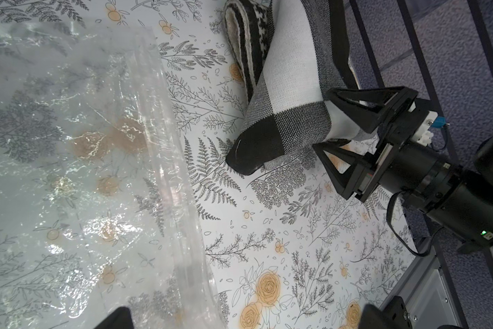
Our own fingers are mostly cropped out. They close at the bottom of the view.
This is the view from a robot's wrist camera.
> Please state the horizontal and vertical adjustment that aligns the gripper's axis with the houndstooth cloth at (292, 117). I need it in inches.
2.3 right, then 1.2 up
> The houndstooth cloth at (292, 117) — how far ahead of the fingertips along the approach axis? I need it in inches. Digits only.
8.5
